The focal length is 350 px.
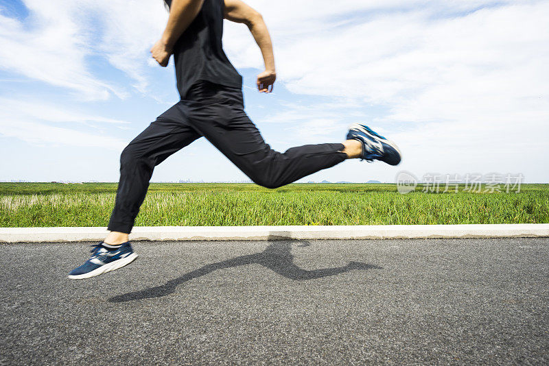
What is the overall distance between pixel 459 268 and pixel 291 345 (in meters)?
2.29

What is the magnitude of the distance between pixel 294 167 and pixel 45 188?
3484 centimetres

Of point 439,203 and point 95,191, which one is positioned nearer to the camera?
point 439,203

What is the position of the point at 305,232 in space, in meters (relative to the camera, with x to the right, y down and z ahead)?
(0.41, 0.65, 4.72)

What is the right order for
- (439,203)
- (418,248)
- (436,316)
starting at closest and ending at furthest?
1. (436,316)
2. (418,248)
3. (439,203)

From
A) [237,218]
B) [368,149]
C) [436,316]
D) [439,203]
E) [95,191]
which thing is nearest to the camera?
[436,316]

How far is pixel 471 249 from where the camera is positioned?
164 inches

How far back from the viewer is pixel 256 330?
1921mm

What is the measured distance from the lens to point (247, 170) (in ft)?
7.79

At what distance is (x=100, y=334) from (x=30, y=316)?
0.61m

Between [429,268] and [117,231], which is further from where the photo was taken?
[429,268]

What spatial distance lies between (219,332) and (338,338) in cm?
63

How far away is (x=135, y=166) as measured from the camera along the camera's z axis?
2396mm

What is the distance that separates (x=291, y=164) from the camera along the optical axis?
238cm

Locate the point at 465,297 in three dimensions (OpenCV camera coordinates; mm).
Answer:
(1367, 817, 2531)

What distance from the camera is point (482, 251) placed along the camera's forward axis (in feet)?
13.5

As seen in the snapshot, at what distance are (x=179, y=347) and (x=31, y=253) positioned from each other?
3.21 meters

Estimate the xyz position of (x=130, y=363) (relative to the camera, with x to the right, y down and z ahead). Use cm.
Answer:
(-65, 81, 159)

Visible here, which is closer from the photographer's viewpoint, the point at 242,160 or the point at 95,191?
the point at 242,160

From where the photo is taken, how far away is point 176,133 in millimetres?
2453

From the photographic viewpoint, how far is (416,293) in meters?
2.58

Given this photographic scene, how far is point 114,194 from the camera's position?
15.1 metres

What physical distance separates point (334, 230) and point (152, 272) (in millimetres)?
2466
